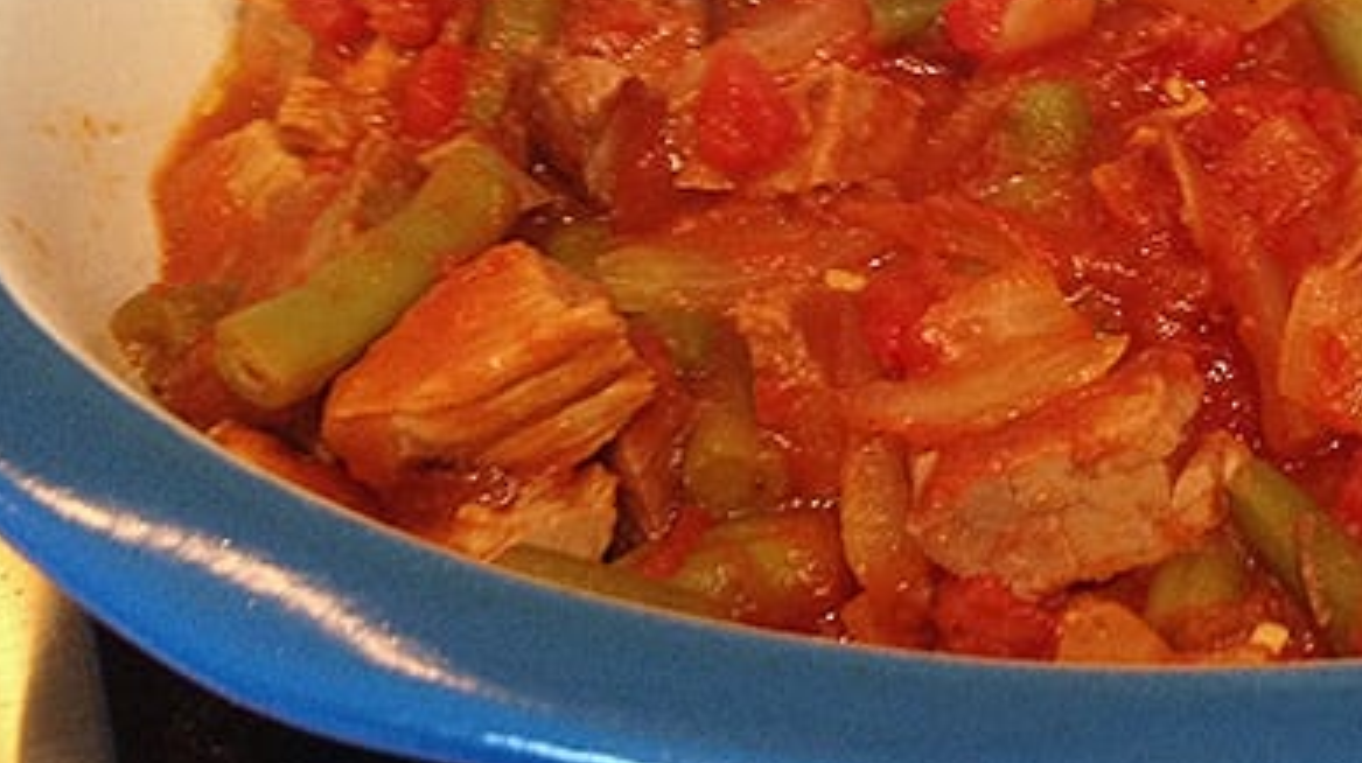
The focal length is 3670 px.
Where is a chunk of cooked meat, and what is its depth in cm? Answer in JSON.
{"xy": [491, 376], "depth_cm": 37.7}
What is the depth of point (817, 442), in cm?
38.5
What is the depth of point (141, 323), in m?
0.394
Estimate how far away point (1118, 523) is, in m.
0.370
